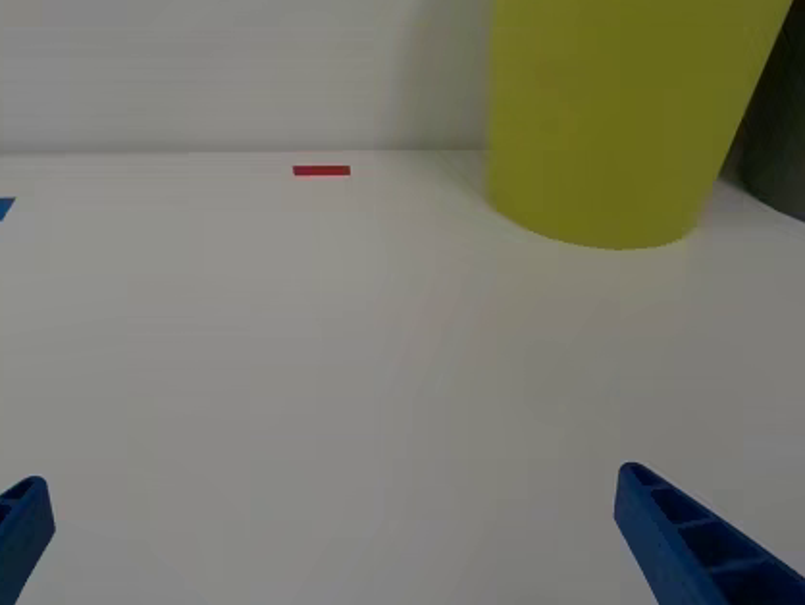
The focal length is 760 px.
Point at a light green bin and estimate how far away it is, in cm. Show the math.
Pixel: (634, 41)
Endpoints: (490, 51), (769, 57)
Span in pixels = √((769 - 490)² + (57 - 51)²) = 279 px
True span ≈ 17.0 cm
Distance from the camera = focal length · true span / span in pixels = 760 · 17.0 / 279 = 46.3 cm
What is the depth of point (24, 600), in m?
0.28
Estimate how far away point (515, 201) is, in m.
0.53
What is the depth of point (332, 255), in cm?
49.8
